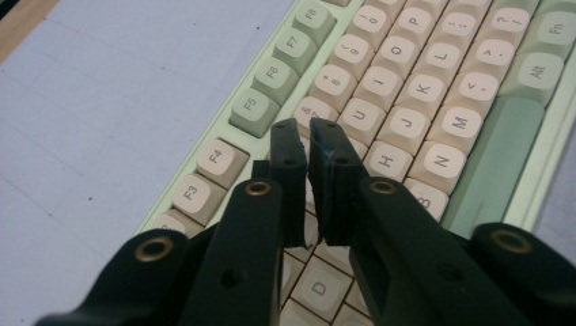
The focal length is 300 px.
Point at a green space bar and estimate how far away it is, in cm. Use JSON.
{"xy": [491, 173], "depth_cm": 11.2}
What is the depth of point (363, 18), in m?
0.142
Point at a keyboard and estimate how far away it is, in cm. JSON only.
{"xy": [439, 76], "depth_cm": 13.0}
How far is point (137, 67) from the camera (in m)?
0.215
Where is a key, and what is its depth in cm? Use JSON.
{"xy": [223, 159], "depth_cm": 12.8}
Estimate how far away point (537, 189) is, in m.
0.114
